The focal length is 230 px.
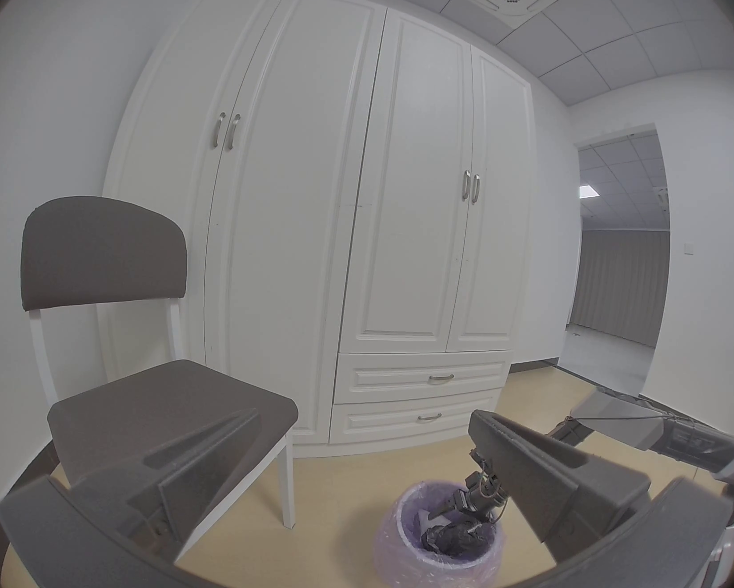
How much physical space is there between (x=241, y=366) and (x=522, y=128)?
4.752 ft

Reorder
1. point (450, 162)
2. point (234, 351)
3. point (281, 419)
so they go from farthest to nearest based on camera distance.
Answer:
1. point (450, 162)
2. point (234, 351)
3. point (281, 419)

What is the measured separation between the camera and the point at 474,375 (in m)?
0.874

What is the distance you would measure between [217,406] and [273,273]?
1.209 ft

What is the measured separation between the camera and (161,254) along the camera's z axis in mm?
413

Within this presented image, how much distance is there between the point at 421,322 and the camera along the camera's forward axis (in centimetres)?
76.6

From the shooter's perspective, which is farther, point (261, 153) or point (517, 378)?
point (517, 378)

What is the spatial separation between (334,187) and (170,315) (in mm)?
561

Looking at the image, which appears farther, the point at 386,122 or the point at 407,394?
the point at 407,394

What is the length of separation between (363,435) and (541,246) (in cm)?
197.8

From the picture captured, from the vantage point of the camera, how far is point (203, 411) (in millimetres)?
318

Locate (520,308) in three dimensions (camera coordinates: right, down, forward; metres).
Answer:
(0.678, 0.060, 0.910)

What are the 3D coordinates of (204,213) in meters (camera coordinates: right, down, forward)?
(-0.436, -0.220, 0.523)

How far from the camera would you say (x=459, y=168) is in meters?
0.723

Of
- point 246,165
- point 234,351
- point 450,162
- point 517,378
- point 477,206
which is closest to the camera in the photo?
point 246,165

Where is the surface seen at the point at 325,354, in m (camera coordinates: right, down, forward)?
(-0.127, 0.183, 0.682)

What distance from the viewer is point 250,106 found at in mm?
507

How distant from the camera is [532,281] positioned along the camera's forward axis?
1687mm

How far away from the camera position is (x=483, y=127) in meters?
0.730

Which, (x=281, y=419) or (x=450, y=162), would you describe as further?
(x=450, y=162)

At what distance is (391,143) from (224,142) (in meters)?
0.487

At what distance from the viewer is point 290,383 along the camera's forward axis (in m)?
0.665

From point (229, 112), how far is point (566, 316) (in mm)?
2964
